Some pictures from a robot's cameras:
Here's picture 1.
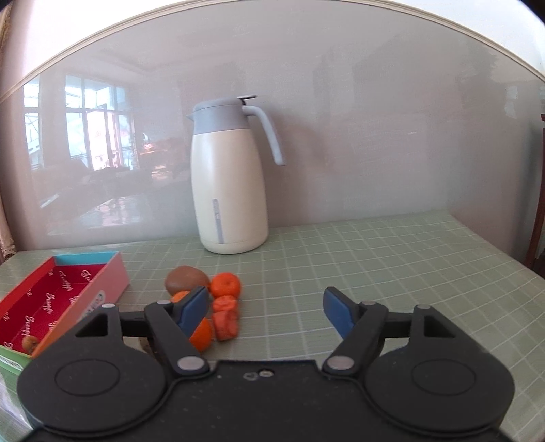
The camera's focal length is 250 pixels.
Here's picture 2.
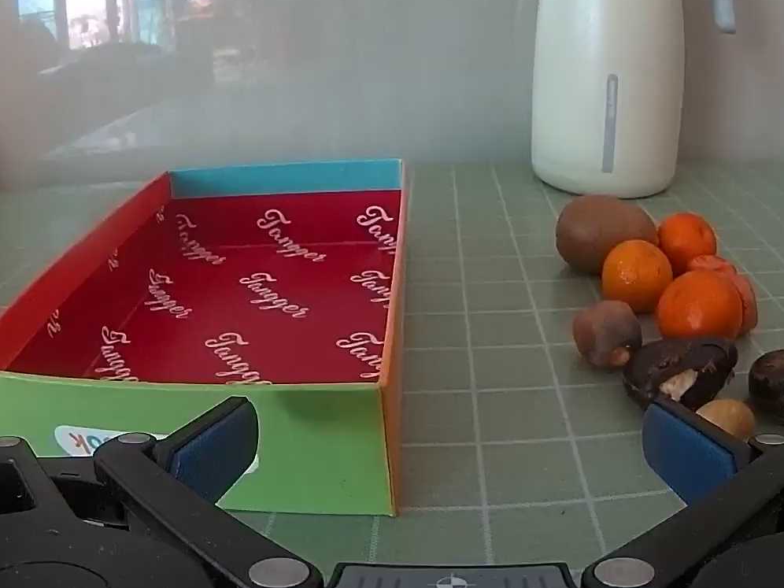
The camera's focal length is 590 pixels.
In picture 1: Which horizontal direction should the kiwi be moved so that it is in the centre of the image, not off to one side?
Right.
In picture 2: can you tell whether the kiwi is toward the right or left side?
Right.
